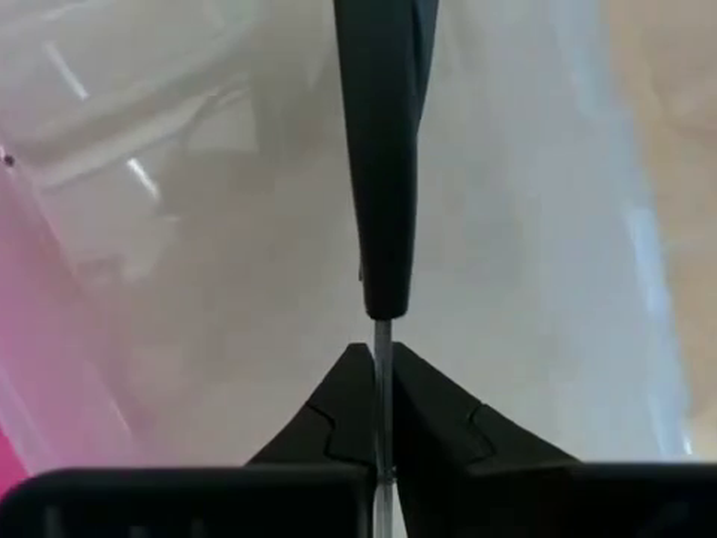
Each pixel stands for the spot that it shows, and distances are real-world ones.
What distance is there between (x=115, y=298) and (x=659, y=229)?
14.9cm

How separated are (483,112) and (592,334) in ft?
0.232

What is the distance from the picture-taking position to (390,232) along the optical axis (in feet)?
0.222

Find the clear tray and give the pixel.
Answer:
(188,269)

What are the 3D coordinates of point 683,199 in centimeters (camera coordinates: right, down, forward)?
(9.3, -2.0, 14.5)

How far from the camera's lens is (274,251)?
0.118m

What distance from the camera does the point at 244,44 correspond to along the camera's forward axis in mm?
109

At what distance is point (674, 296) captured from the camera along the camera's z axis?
0.492 ft

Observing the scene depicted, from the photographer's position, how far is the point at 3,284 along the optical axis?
10.5 centimetres

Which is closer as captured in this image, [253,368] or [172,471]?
[172,471]

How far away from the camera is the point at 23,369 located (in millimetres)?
108

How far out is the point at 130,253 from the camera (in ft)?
0.362

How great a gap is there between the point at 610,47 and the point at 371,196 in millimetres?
103

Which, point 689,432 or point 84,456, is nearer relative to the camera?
point 84,456

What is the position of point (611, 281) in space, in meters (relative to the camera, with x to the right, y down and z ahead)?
(0.072, 0.004, 0.142)

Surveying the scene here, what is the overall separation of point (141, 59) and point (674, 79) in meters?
0.139

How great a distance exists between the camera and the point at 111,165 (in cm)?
10.6

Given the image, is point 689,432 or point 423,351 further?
point 689,432
